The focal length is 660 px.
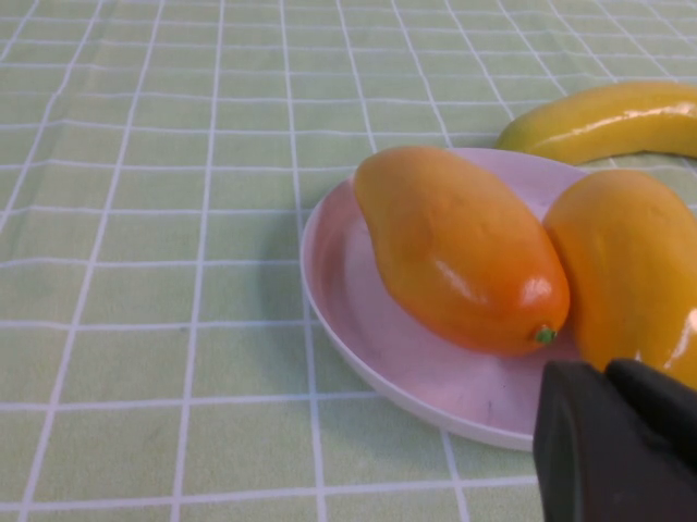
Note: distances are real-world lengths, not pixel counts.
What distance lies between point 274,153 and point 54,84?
16.2cm

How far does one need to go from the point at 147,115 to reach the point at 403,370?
245 millimetres

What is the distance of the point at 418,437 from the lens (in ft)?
0.82

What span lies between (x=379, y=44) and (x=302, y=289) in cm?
28.3

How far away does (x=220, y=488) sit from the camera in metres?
0.23

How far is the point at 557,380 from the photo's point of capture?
0.10 meters

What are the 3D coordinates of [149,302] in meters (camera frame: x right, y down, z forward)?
(-0.086, 0.015, 0.293)

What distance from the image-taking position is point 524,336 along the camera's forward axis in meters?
0.24

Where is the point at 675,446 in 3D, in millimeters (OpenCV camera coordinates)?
(41, 22, 83)

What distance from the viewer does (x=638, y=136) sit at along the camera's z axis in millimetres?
399

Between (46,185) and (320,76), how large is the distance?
20.5cm

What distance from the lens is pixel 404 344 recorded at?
0.922 feet

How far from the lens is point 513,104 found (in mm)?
457

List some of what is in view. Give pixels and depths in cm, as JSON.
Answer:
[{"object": "pink plate", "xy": [359, 327], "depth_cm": 28.6}, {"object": "fruits", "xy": [457, 245], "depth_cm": 24.1}]

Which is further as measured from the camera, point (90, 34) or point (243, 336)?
point (90, 34)

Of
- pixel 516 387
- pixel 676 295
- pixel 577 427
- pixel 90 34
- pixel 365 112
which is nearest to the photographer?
pixel 577 427

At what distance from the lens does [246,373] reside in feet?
0.88

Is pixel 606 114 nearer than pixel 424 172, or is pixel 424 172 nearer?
pixel 424 172
